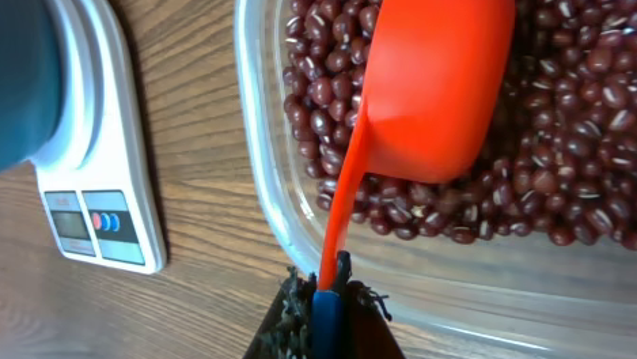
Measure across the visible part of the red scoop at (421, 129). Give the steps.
Actual span ≈ 3.2 cm
Edges: (357, 113), (481, 144)
Span in the image = √((481 - 357)² + (144 - 113)²) = 128 px
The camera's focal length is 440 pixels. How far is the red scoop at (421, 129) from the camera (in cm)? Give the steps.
Distance from the camera = focal length · actual span / span in the image = 440 · 3.2 / 128 = 11.0 cm
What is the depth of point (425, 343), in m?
0.192
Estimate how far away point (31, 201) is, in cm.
45.4
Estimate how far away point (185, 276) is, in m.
0.299
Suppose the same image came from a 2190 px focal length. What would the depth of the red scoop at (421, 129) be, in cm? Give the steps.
Distance from the camera = focal length · actual span / span in the image = 2190 · 3.2 / 128 = 54.8 cm
